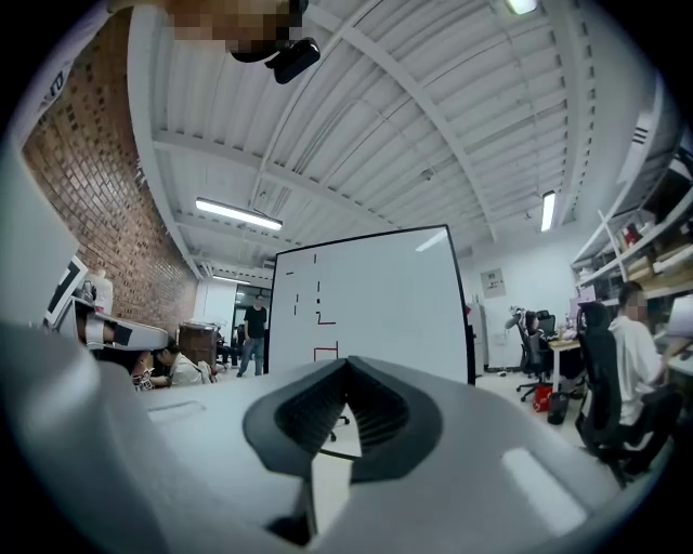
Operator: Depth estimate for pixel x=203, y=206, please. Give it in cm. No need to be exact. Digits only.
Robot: 155
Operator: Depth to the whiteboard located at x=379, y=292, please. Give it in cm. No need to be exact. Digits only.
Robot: 87
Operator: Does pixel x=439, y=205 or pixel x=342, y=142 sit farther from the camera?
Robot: pixel x=439, y=205
